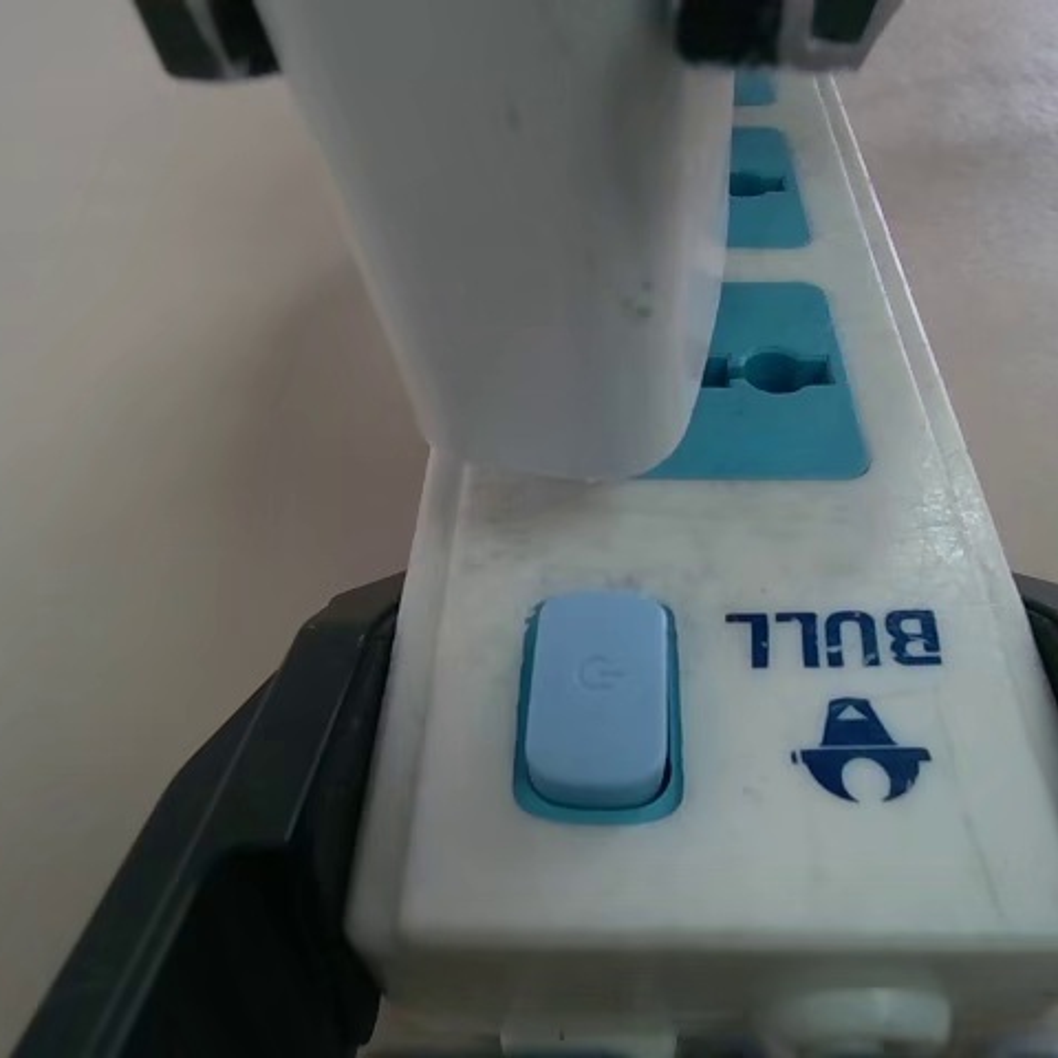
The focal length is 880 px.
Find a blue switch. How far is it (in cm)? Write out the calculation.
Pixel: (598, 682)
Endpoints: (593, 810), (601, 592)
Size in the image = sqrt((601 - 593)^2 + (810 - 592)^2) = 218 px
Real size ≈ 1.8 cm
Distance = focal length * real size / size in the image = 880 * 1.8 / 218 = 7.3 cm
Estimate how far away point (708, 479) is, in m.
0.09
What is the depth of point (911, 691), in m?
0.07
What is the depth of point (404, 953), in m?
0.06
